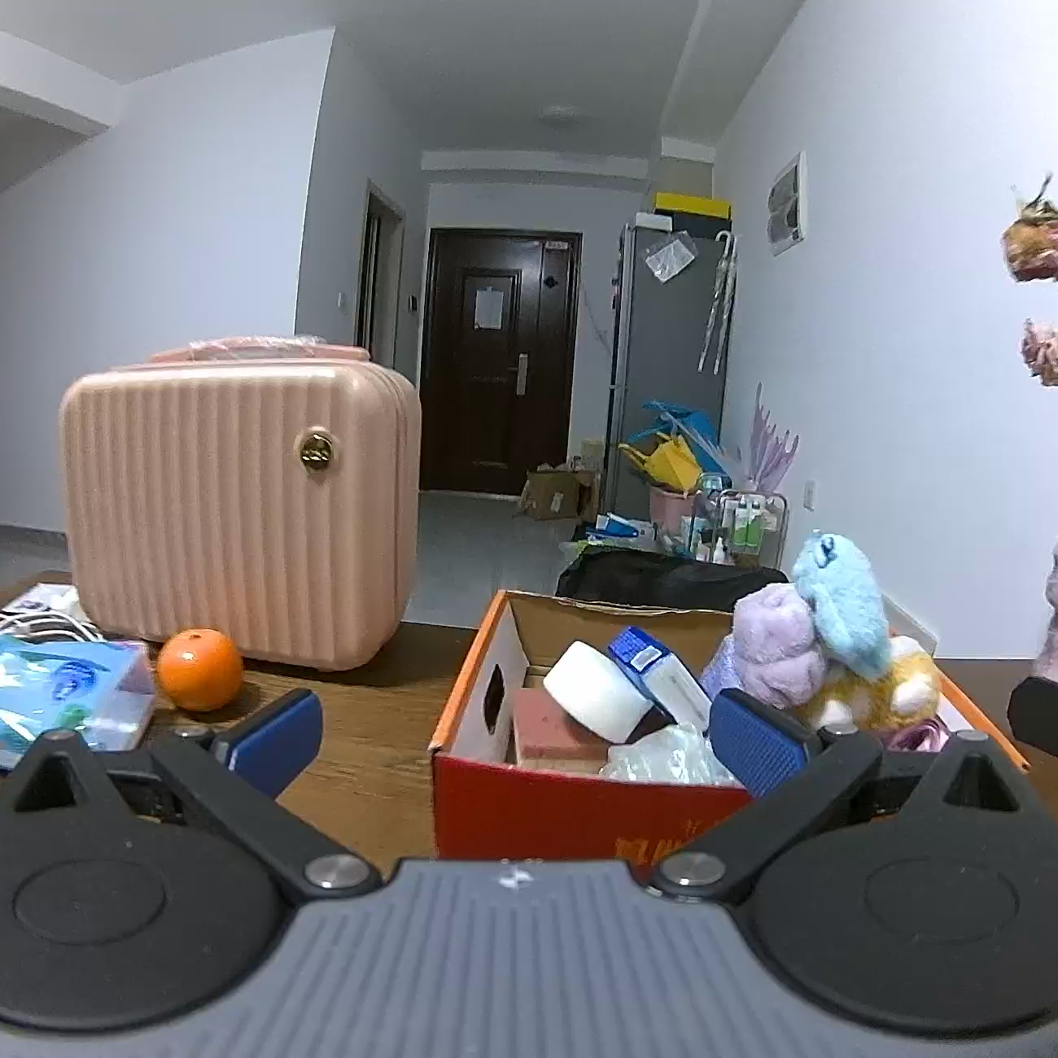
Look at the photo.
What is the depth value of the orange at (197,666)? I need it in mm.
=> 367 mm
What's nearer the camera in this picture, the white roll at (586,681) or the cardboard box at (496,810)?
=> the cardboard box
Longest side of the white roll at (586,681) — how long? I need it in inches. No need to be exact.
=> 2 in
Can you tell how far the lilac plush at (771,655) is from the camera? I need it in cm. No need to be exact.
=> 29 cm
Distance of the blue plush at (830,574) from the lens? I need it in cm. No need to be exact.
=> 29 cm
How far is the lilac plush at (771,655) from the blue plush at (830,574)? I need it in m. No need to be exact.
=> 0.05 m
